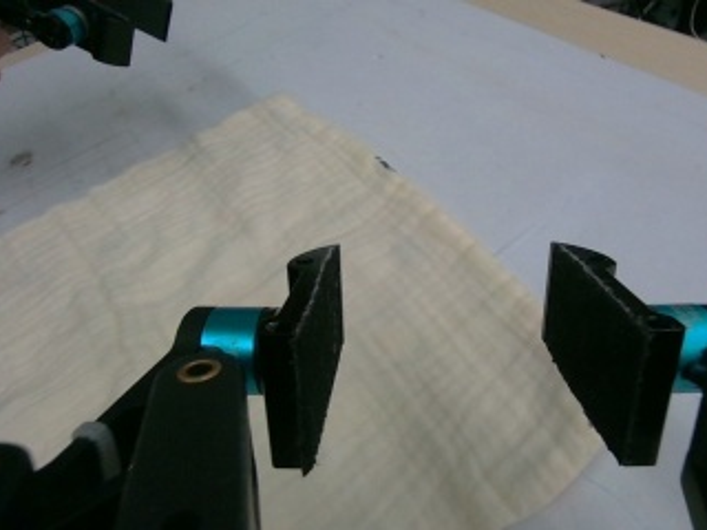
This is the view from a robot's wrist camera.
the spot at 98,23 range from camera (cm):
24
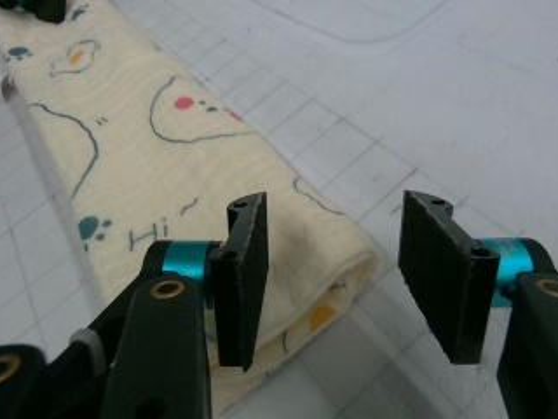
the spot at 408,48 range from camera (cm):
16
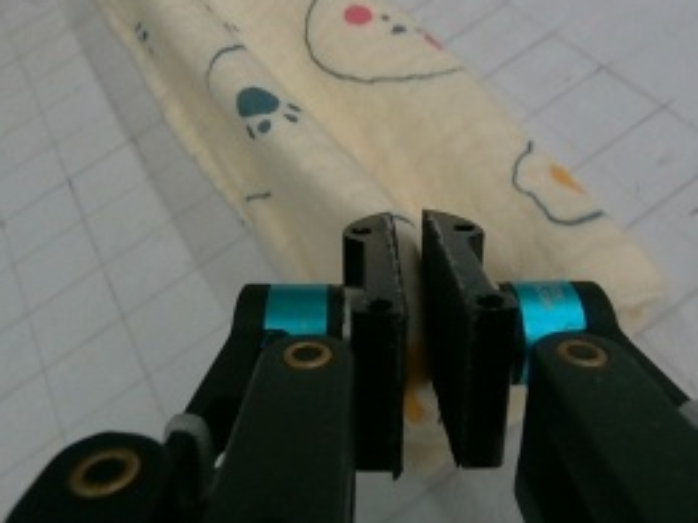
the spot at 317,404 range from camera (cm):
6
